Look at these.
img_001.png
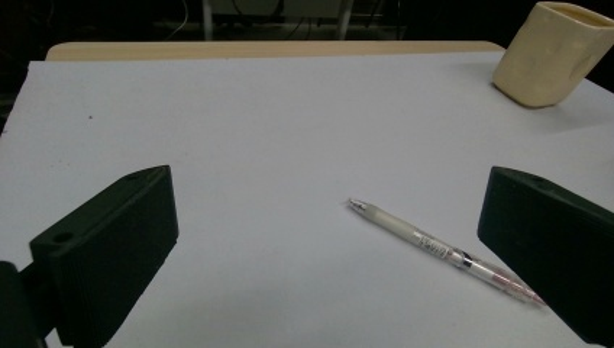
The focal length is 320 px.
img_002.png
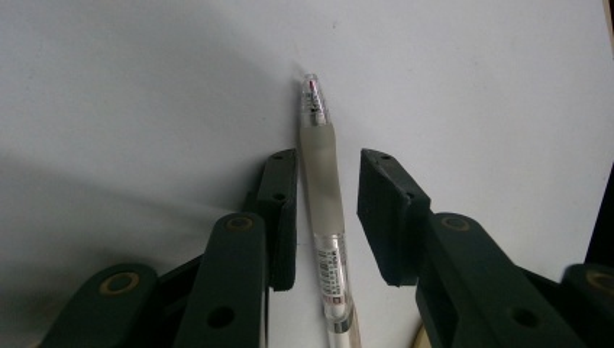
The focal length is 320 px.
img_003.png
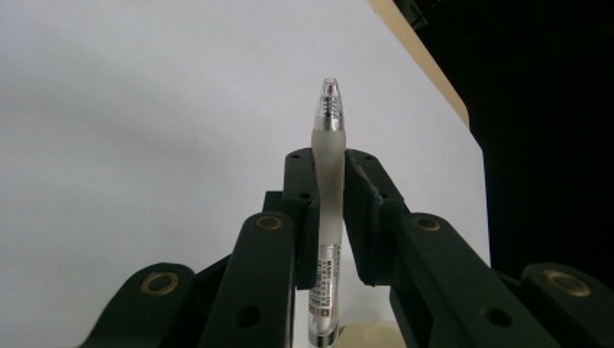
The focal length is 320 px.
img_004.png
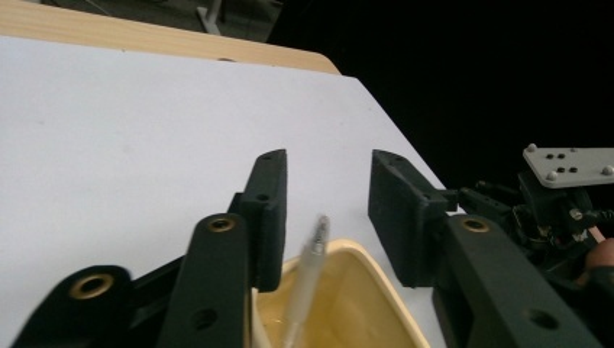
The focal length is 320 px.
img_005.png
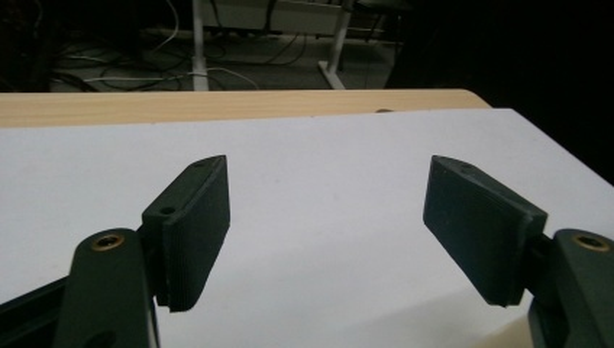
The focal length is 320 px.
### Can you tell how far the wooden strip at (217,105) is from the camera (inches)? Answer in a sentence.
Its depth is about 17.2 inches.

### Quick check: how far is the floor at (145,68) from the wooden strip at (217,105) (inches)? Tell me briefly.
57.1 inches

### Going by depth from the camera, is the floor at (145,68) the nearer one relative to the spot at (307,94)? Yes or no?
no

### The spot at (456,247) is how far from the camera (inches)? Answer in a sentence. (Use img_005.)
The camera is 3.7 inches from the spot at (456,247).

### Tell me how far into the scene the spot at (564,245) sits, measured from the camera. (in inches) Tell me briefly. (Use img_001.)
2.7 inches.

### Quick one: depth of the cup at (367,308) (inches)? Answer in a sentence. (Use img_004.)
That's 7.1 inches.

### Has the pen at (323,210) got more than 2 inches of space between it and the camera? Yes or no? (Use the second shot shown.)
yes

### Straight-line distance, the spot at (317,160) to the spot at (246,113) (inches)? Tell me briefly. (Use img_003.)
Best guess: 4.2 inches.

